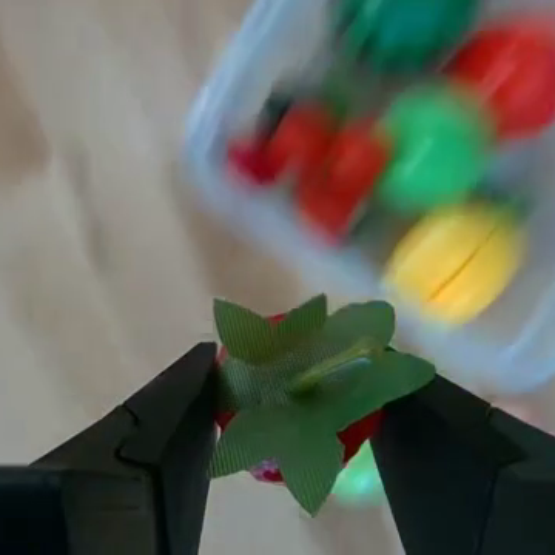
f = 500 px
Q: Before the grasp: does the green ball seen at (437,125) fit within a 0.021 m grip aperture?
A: no
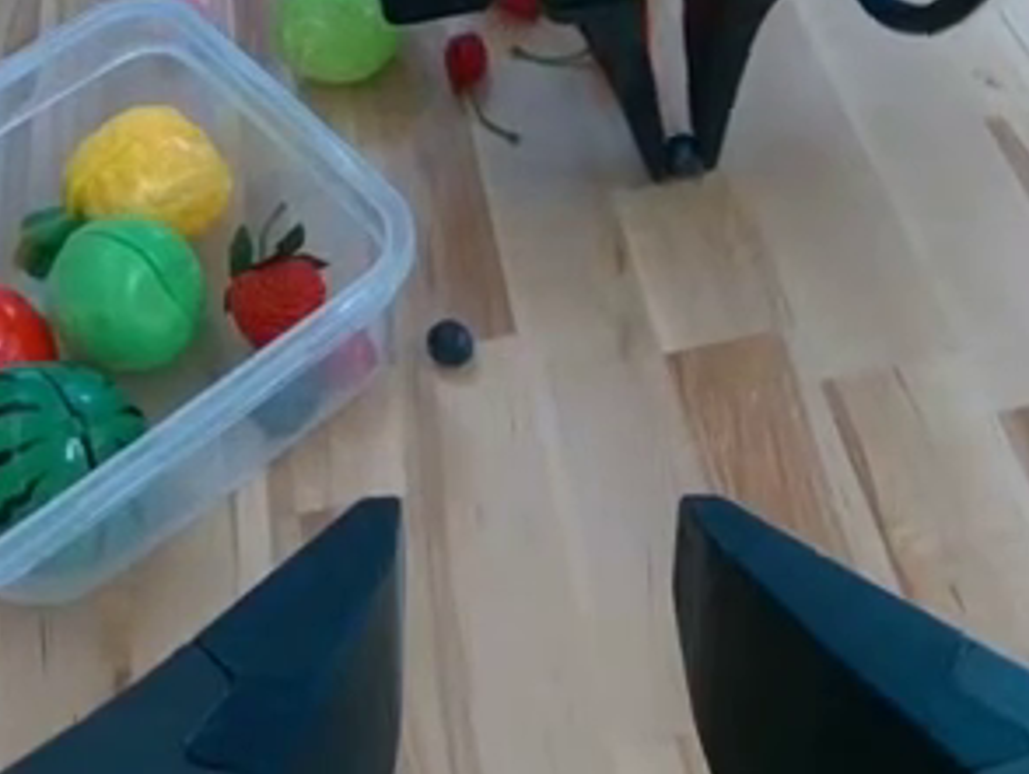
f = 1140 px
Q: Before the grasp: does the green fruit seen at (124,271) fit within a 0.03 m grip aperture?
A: no
